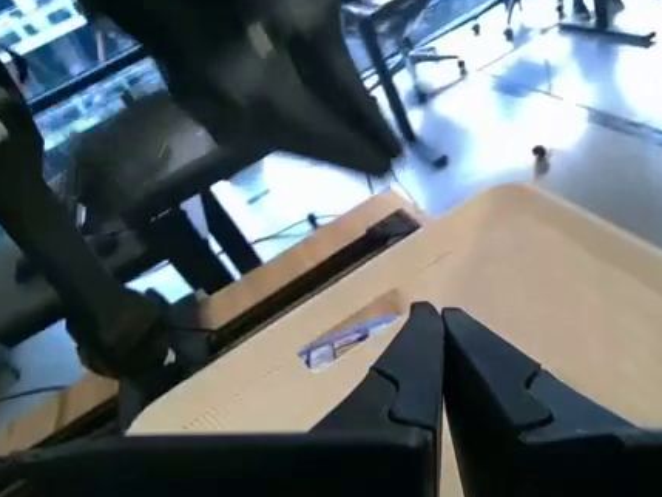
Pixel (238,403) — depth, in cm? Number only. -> 33.3
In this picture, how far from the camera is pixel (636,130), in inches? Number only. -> 77.6
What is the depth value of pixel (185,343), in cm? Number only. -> 67.6
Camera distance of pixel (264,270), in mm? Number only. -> 800
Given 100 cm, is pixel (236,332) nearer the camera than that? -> yes
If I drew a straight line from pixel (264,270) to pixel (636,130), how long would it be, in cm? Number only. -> 190.5
